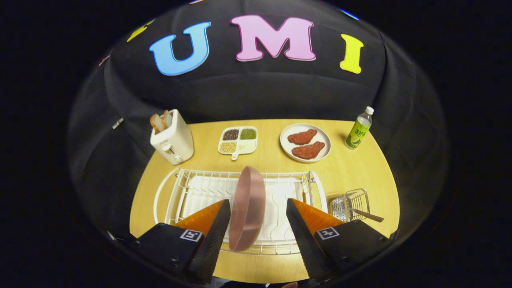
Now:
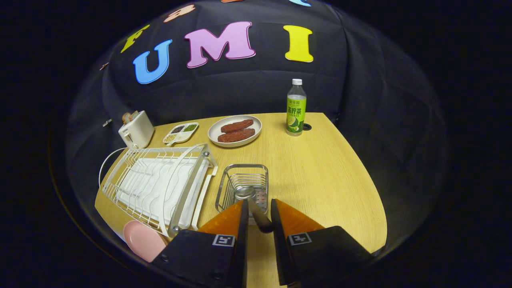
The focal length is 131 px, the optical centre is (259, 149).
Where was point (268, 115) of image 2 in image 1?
[322, 123]
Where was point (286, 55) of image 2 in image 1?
[341, 64]
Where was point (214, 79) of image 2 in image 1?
[269, 78]
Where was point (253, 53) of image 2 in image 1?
[313, 57]
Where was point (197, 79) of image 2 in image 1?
[248, 74]
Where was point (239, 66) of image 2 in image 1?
[297, 68]
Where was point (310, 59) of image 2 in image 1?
[359, 71]
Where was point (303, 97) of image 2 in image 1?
[368, 123]
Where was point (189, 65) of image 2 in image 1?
[240, 56]
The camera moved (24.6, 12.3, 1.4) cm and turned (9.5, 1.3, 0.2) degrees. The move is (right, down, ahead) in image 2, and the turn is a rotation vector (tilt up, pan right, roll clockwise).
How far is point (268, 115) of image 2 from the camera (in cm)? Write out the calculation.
Same point in image 1: (322, 123)
Lens distortion: too large to triangulate
Depth by eye ≈ 56.6 cm
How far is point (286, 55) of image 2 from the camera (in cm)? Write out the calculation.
Same point in image 1: (341, 64)
Lens distortion: too large to triangulate
Depth by eye ≈ 45.1 cm
